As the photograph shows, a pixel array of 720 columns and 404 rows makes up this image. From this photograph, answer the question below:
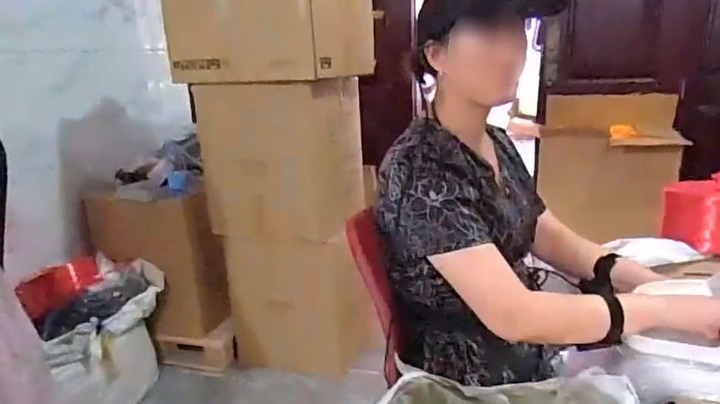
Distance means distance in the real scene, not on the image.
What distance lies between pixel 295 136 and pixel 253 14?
0.370 m

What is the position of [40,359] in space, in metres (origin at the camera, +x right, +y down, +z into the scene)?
(-0.854, 0.422, 1.431)

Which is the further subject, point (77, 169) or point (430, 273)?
point (77, 169)

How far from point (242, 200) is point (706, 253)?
131.0cm

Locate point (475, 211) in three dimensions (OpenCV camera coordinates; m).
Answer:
(0.184, 0.015, 0.862)

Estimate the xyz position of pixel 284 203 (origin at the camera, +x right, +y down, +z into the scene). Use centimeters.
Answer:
(-24.5, 0.7, 175.9)

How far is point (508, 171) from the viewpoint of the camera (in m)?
1.039

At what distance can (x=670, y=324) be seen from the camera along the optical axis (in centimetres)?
77.4

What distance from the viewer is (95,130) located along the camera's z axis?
187.8cm

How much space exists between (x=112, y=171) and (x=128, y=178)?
0.188 feet

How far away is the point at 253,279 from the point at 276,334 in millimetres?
204

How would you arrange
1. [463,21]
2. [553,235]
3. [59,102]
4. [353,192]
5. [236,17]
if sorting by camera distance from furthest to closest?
[59,102]
[353,192]
[236,17]
[553,235]
[463,21]

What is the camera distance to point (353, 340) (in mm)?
1802

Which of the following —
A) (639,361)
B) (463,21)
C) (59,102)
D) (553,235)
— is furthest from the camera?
(59,102)

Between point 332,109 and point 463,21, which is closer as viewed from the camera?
point 463,21

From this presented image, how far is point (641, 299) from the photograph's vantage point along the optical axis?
2.621 feet

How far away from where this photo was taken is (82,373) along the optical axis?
1568 millimetres

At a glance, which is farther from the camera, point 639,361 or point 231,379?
point 231,379

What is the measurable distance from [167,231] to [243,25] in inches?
30.04

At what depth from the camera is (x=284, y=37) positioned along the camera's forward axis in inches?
62.52

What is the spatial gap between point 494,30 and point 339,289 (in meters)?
1.139

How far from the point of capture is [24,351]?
4.522 ft

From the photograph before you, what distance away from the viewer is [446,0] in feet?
2.931
